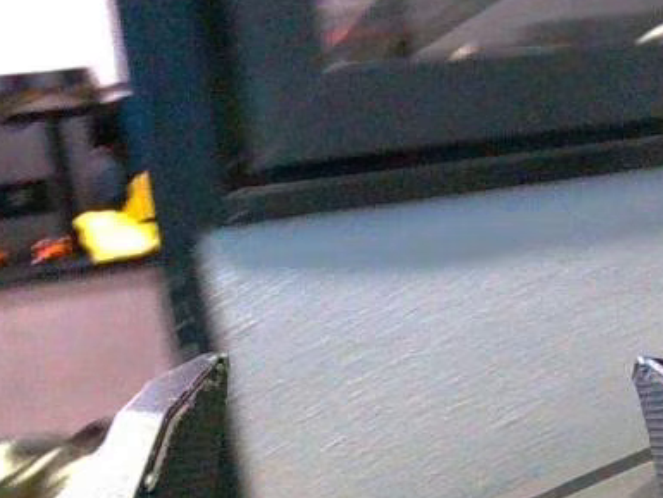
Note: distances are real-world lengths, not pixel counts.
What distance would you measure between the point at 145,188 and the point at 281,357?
0.15 meters

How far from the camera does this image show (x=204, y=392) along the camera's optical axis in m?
0.10

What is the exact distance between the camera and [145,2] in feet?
1.54

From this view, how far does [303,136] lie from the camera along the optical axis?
1.682 feet

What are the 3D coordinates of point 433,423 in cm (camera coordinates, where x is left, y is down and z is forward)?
(-7.9, 13.6, 53.4)

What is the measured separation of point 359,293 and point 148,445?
43.5cm

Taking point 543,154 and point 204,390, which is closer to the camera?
point 204,390

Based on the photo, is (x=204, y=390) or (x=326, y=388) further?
(x=326, y=388)

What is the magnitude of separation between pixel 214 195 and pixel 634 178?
1.107 feet

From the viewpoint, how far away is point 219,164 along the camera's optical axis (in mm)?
492

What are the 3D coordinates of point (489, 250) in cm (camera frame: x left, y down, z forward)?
(-12.3, 0.1, 53.6)

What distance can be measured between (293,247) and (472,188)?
144mm

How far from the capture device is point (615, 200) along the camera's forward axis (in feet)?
1.83

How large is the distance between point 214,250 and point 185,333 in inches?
2.44

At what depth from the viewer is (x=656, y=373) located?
10.3cm

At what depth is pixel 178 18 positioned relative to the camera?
0.48 meters

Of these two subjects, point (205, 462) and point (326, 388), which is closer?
point (205, 462)

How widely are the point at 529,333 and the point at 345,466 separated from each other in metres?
0.18

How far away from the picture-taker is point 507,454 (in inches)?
21.54

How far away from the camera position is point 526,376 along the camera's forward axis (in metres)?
0.55

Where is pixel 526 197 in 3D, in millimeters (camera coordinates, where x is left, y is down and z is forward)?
(-153, -40, 541)
